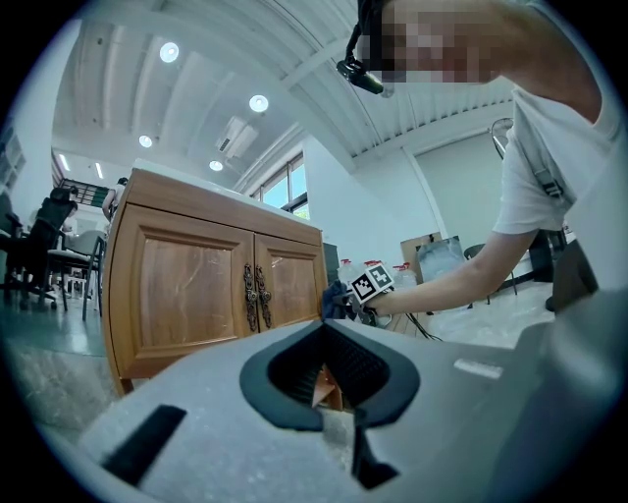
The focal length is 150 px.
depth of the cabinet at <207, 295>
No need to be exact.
around 9in
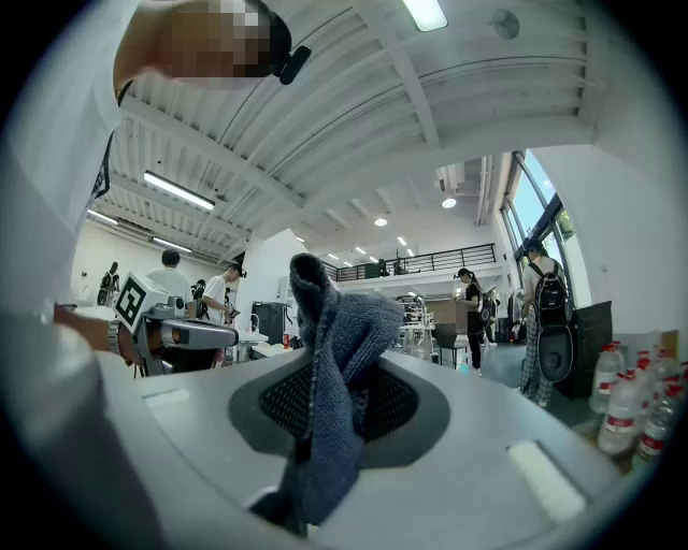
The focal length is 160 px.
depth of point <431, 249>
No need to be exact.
around 268in
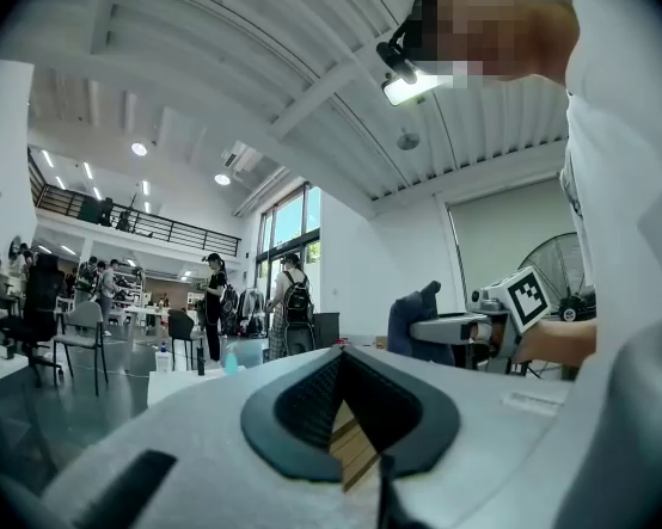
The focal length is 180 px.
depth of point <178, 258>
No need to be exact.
around 207in
